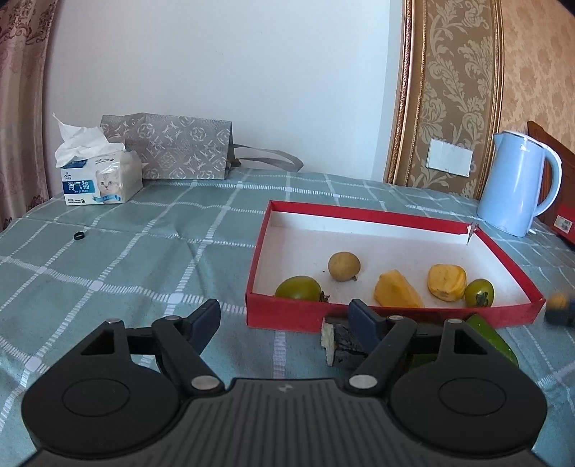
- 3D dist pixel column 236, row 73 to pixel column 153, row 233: 597 millimeters
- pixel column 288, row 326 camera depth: 190 millimeters
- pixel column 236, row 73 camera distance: 666 millimeters
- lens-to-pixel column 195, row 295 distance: 216 millimeters
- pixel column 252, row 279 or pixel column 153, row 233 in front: pixel column 252, row 279
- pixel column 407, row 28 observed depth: 512 millimeters
